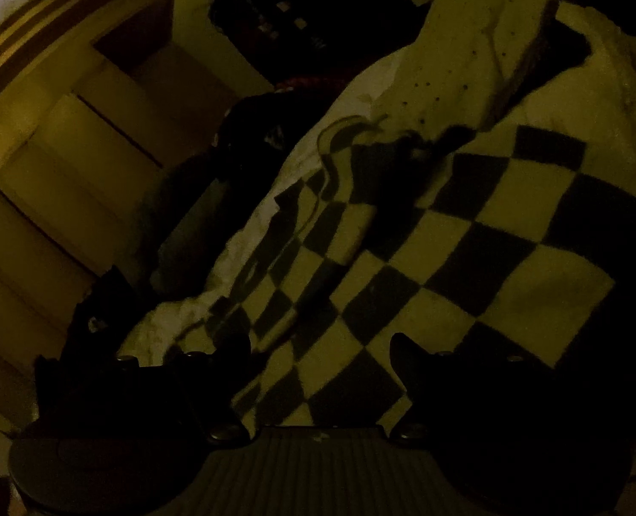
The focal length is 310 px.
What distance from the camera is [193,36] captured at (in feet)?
6.873

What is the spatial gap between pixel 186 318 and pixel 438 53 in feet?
1.744

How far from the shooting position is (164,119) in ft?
5.755

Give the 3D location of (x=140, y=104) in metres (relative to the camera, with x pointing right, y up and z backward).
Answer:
(-1.147, 1.004, -1.664)

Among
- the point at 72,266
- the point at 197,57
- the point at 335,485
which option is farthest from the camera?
the point at 197,57

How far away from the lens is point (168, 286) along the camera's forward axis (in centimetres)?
57.4

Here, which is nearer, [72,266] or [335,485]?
[335,485]

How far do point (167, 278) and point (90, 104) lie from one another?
69.19 inches

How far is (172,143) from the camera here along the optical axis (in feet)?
5.796

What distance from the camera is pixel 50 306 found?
1.244 metres

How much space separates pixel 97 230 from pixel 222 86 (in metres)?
1.693

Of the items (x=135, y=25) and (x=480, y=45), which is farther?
(x=135, y=25)

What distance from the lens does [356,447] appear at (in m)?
0.054

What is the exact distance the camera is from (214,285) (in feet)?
1.766

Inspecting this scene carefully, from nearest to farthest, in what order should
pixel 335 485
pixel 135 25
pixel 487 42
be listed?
pixel 335 485 < pixel 487 42 < pixel 135 25

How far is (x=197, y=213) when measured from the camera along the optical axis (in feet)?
1.850

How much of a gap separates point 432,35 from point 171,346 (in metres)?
0.587

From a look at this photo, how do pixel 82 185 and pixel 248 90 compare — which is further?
pixel 248 90

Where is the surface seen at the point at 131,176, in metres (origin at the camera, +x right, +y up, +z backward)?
(-1.062, 0.469, -1.560)

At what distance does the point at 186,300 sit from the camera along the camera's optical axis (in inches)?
22.04

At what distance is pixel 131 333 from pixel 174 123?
1698 mm

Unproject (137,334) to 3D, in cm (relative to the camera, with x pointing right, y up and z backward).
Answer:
(-36.7, -15.5, -56.0)

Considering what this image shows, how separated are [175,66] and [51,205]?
165.6 centimetres
